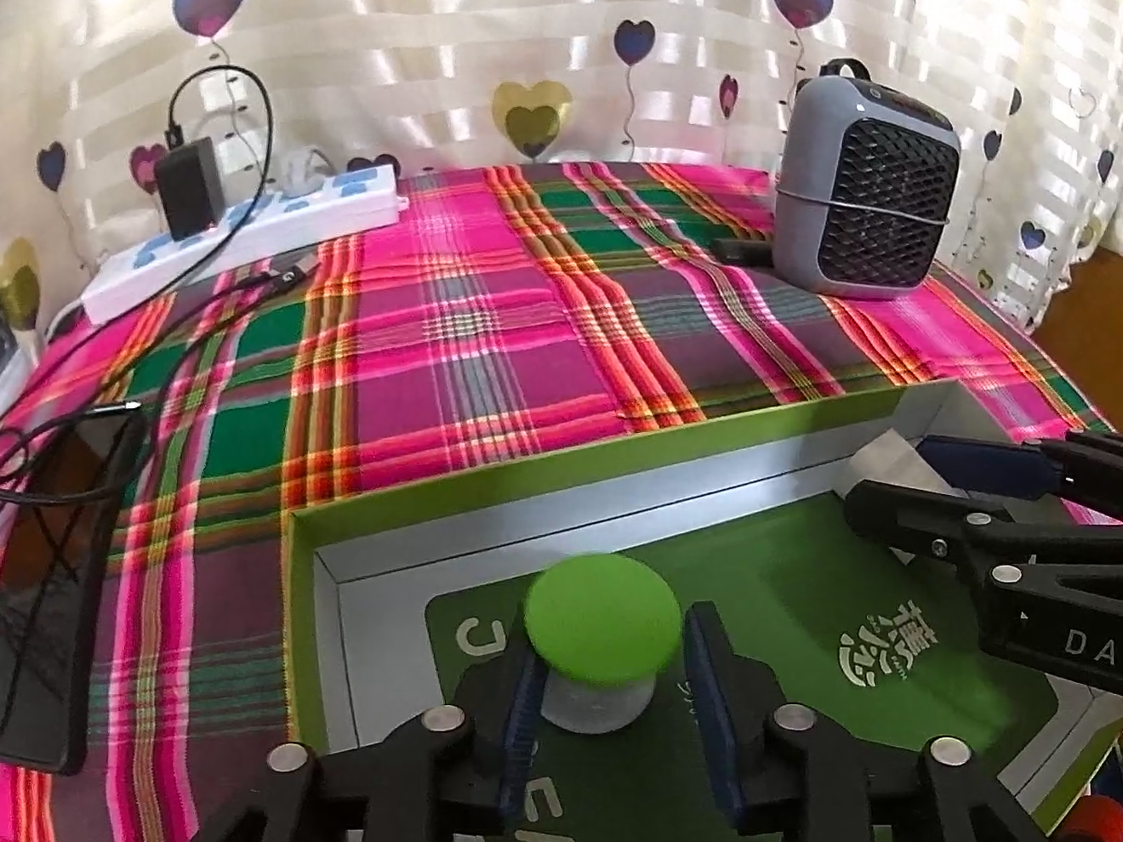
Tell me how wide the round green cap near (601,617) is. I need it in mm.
I'd put it at 33 millimeters.
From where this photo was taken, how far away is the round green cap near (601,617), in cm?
Looks like 11 centimeters.
